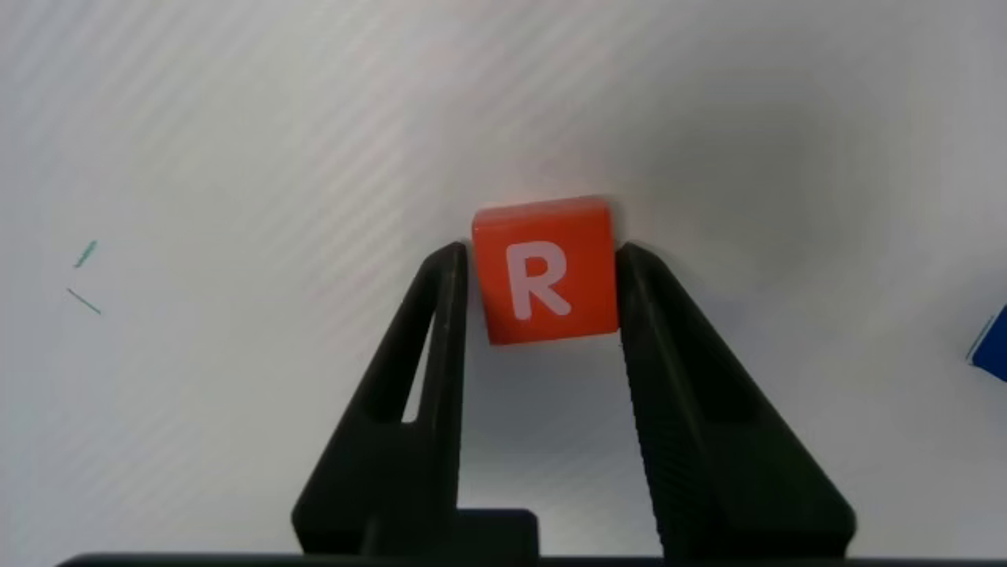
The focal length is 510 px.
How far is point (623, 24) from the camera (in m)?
0.106
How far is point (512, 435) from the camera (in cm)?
14.1
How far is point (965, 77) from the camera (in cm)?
10.6
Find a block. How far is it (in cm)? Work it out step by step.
Location: (543, 243)
Edge pixels: (478, 278), (614, 262)
Size in pixels = √((614 - 478)² + (278 - 262)²) = 137 px
Physical size ≈ 2.9 cm
Depth = focal length × physical size / size in pixels = 510 × 2.9 / 137 = 10.8 cm
